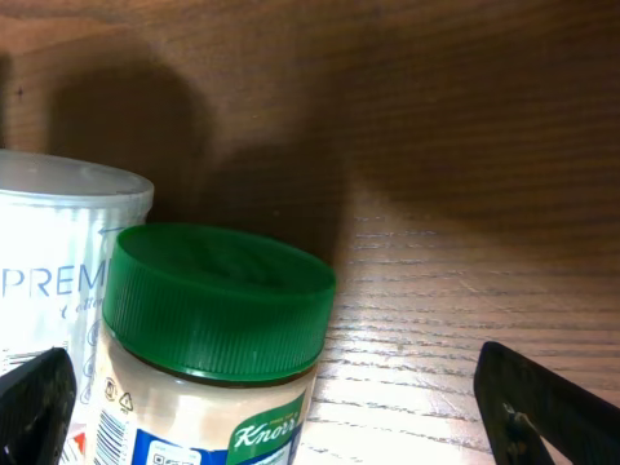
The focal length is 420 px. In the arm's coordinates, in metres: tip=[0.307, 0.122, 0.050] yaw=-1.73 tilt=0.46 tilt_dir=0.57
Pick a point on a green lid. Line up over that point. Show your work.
Green lid: at (217, 305)
Spot straight below the gripper: (274, 373)
Offset right in the image: about -0.012 m
Offset up in the image: about 0.017 m
Image right, in the arm's axes = (cos(yaw), sin(yaw)) = (cos(-1.73), sin(-1.73)) = (-0.159, -0.987)
Image up, in the arm's axes = (-sin(yaw), cos(yaw)) = (0.987, -0.159)
Move = offset right * image right + offset up * image up = -0.012 * (-0.159, -0.987) + 0.017 * (0.987, -0.159) = (0.019, 0.009) m
Goal = tip + move = (0.307, 0.122) + (0.019, 0.009) = (0.326, 0.131) m
Distance to move = sqrt(0.019^2 + 0.009^2) = 0.021 m
Lined up to begin with (within 0.02 m)? 0.021 >= 0.02, so no
